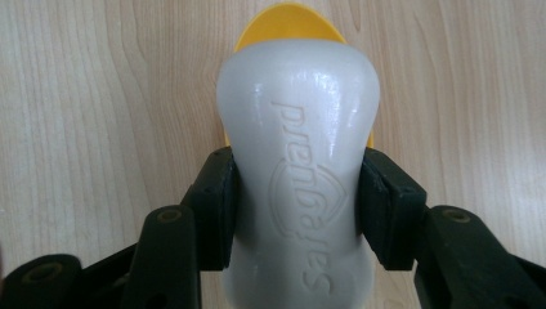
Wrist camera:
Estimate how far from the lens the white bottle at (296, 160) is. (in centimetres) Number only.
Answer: 8.0
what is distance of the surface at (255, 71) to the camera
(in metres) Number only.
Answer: 0.080
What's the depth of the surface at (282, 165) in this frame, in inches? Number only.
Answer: 3.2
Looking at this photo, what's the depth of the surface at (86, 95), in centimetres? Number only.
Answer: 18.5
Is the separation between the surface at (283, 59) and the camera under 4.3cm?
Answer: No.
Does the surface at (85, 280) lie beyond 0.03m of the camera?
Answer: Yes.
